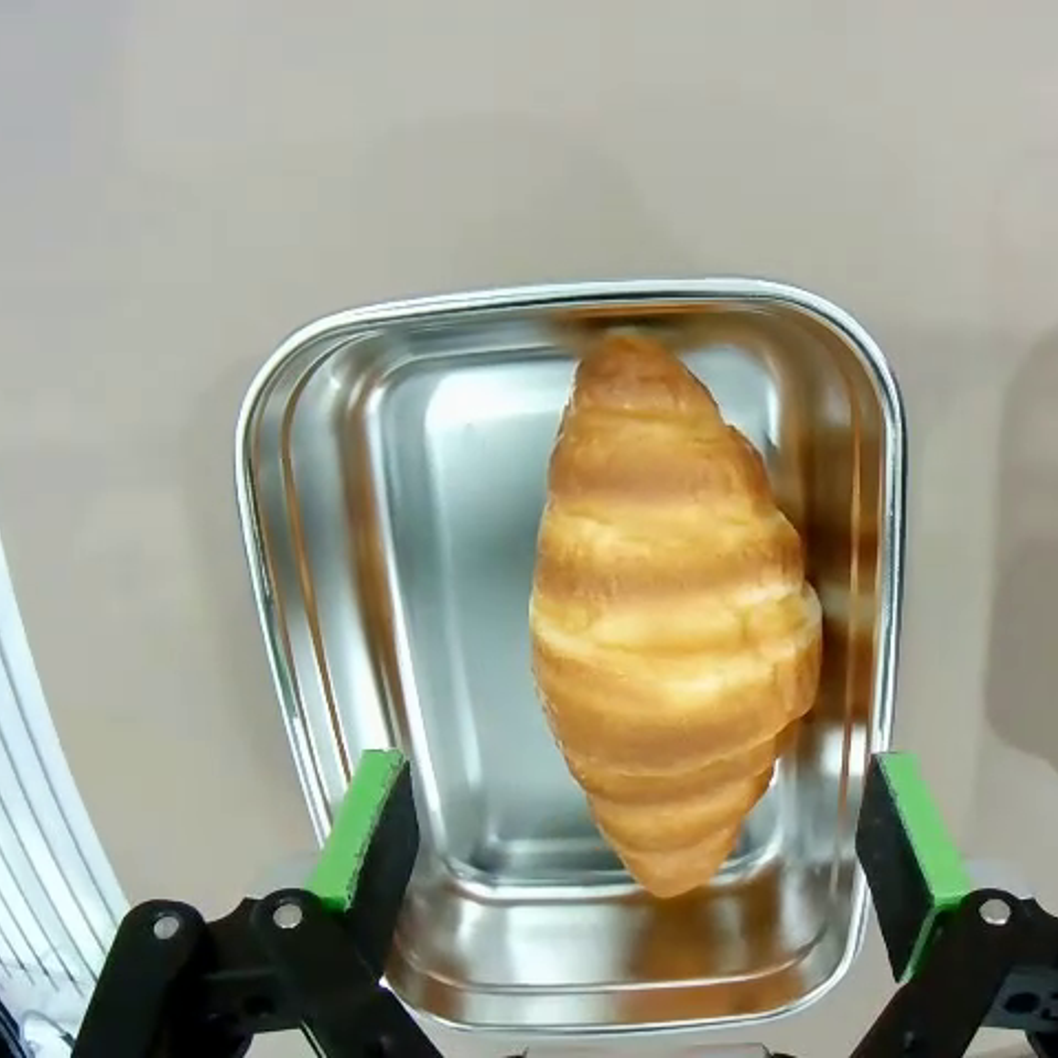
Q1. What's the camera's distance to the airtight container?
A1. 14.9 cm

Q2. What's the camera's distance to the golden croissant?
A2. 16.2 cm

Q3. how wide would u say the golden croissant is
A3. 6.5 cm

Q4. how far away is the airtight container at (283, 463) from the golden croissant at (666, 616)
A4. 8.4 cm

